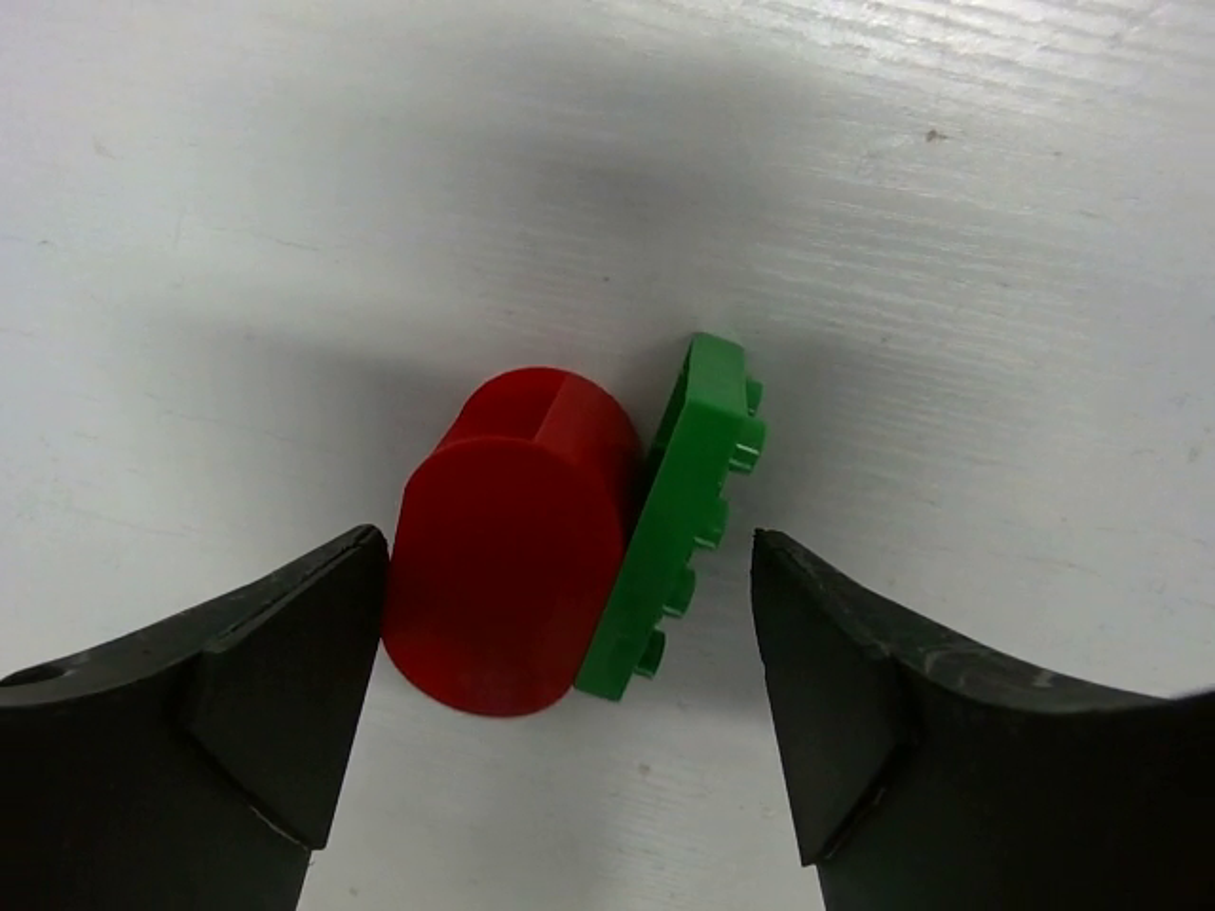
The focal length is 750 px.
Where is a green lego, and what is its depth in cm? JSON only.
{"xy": [710, 431], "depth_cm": 11.1}
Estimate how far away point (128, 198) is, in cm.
14.0
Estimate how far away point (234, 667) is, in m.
0.086
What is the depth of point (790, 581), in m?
0.118
